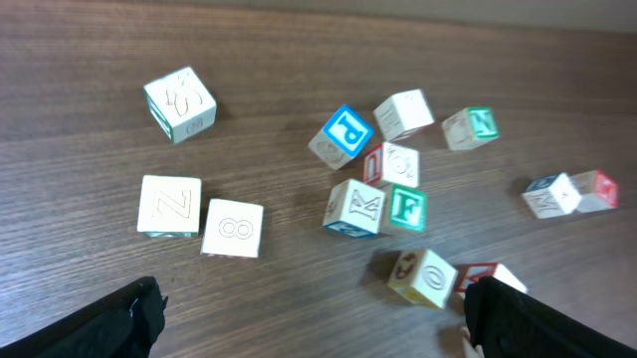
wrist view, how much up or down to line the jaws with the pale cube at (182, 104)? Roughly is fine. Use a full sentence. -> The up/down offset of the pale cube at (182, 104) from the tool axis, in the end effector's frame, is 1 inch up.
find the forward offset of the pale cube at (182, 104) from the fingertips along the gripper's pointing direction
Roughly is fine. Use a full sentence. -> The fingertips would draw level with the pale cube at (182, 104) after a forward move of 5 inches.
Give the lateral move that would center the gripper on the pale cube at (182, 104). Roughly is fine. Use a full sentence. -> Compared with the fingertips, the pale cube at (182, 104) sits off to the side by 3 inches to the left.
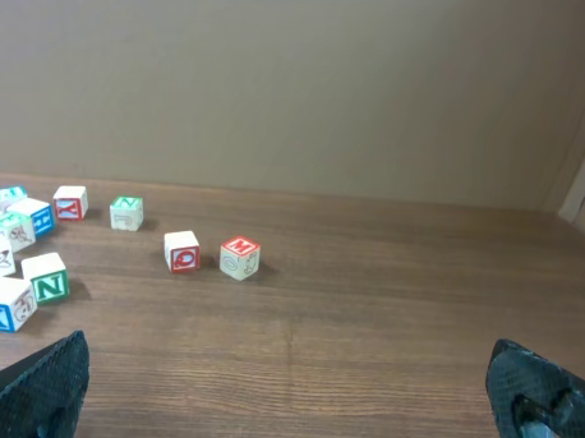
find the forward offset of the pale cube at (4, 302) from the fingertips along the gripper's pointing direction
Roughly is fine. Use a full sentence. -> The fingertips would draw level with the pale cube at (4, 302) after a forward move of 7 inches.
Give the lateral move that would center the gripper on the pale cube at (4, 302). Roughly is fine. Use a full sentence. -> Compared with the fingertips, the pale cube at (4, 302) sits off to the side by 9 inches to the left.
